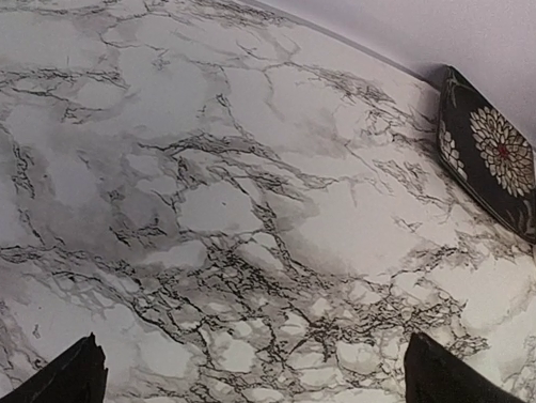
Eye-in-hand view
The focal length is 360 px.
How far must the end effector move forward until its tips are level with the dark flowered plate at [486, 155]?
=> 11.9 inches.
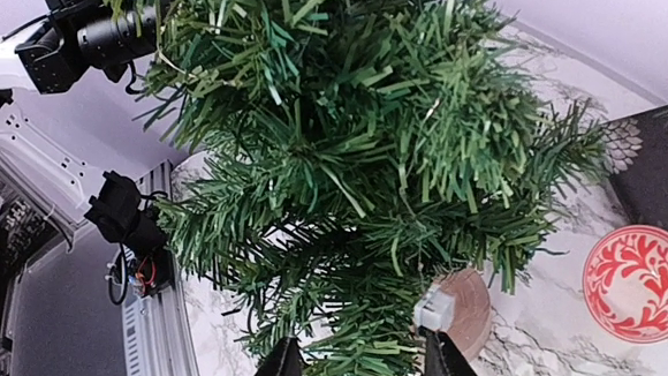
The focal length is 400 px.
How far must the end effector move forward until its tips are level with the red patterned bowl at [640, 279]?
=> 6.3 inches.
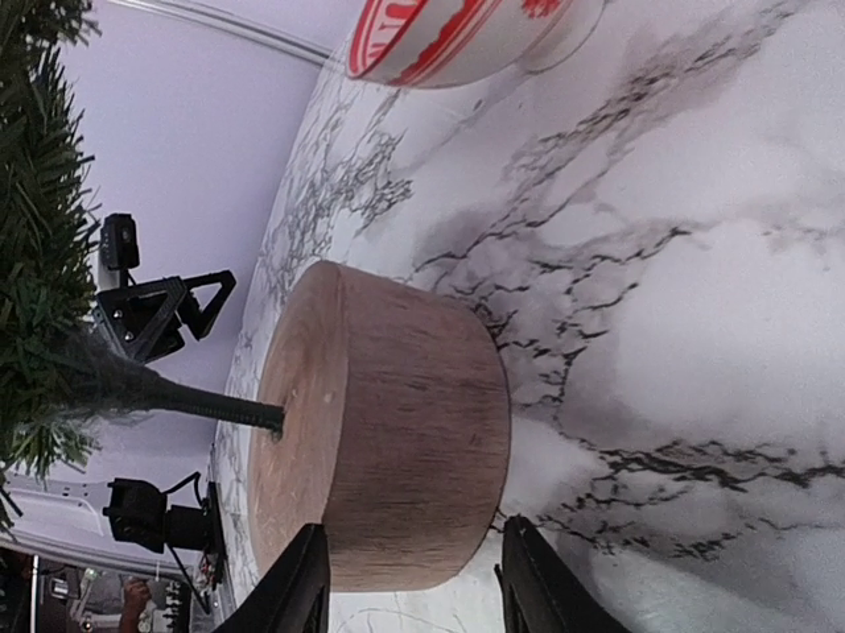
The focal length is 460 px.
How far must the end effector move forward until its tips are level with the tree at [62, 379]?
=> 1.1 inches.
